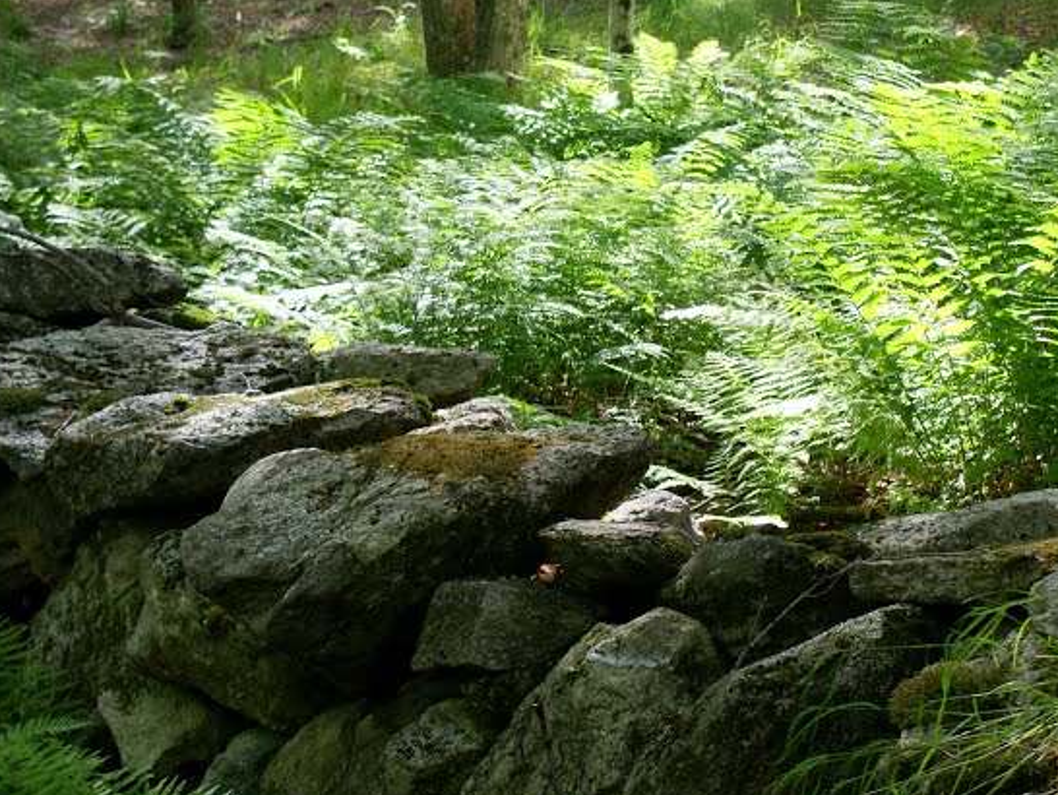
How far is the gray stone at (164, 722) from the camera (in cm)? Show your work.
Opposite edges: (105, 726), (232, 726)
Physical size ≈ 35.2 cm
Size in pixels = 232 - 105 = 127 px
Focal length ≈ 1440 px
Distance = focal length · physical size / size in pixels = 1440 · 35.2 / 127 = 399.1 cm
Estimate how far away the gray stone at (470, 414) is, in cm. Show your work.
Opposite edges: (424, 428), (517, 428)
Physical size ≈ 27.7 cm
Size in pixels = 517 - 424 = 93 px
Distance = focal length · physical size / size in pixels = 1440 · 27.7 / 93 = 428.9 cm
